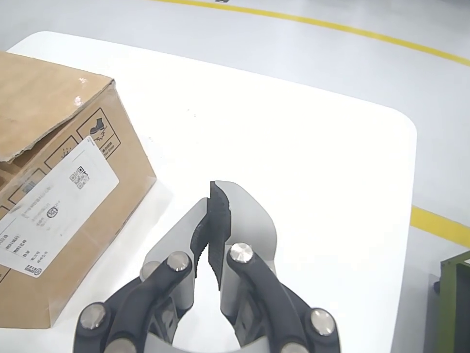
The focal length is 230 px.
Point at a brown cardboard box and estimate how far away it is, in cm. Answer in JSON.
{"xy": [18, 205], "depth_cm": 18.1}
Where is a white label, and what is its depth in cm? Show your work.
Pixel: (30, 235)
Edge pixels: (3, 264), (105, 159)
Size in pixels = sqrt((105 - 3)^2 + (264 - 159)^2) = 146 px
Physical size: about 12.7 cm
Depth = focal length * physical size / size in pixels = 230 * 12.7 / 146 = 20.0 cm
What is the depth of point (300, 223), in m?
0.303
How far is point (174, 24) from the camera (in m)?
1.829
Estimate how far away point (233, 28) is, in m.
1.740
